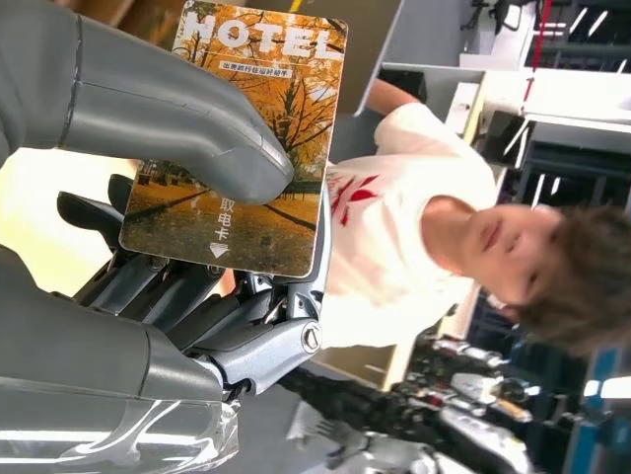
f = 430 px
Which of pixel 619,440 or pixel 40,180 is the shorter distance from the camera?
Answer:
pixel 40,180
From the camera's point of view, is pixel 437,364 or pixel 320,393 farther away?
Answer:
pixel 437,364
How far is pixel 336,432 to pixel 320,393 (cm)? A rough figure will do.
Answer:
22 centimeters
Quick one: depth of pixel 0,201 (cm)? A rough figure will do.
Answer:
36 centimeters
How much distance separates the camera from pixel 336,432 (cm)? A rough figure will do.
Answer:
192 centimeters
Find the distance between pixel 619,440 and pixel 0,201. In cm, please. A rough figure will do.
Answer:
452 centimeters
Judging from the image, how far is pixel 40,180 from pixel 437,364 (cm)? A rough figure will do.
Answer:
433 centimeters
Is it more than 130 centimeters from the camera to pixel 422,440?
Answer:
yes
